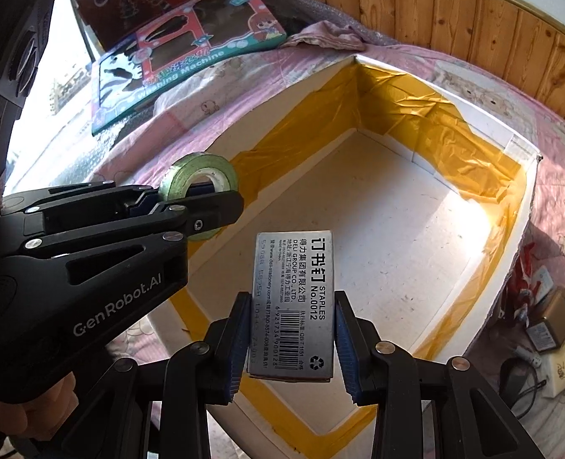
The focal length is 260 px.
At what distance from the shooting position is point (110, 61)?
1.521 ft

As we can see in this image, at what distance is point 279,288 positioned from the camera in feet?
0.370

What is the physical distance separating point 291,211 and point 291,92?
0.131 metres

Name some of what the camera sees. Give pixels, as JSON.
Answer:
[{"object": "dark cable", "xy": [519, 378]}]

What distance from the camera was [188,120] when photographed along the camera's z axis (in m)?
0.412

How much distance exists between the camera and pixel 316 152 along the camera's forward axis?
1.005ft

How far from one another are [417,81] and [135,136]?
43.1 cm

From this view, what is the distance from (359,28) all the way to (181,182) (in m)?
0.624

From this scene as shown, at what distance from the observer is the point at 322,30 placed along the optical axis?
447 millimetres

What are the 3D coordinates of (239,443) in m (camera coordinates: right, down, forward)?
(-0.022, 0.103, 0.092)

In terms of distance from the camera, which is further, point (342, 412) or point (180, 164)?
point (342, 412)

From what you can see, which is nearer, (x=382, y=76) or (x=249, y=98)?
(x=382, y=76)

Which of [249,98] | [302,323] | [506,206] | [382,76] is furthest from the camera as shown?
[249,98]

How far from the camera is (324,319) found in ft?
0.339

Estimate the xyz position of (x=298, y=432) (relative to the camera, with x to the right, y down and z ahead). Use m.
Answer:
(0.011, 0.153, 0.151)

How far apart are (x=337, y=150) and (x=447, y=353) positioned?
27.7 centimetres

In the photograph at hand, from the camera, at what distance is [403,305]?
219 millimetres

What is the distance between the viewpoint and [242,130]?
215mm
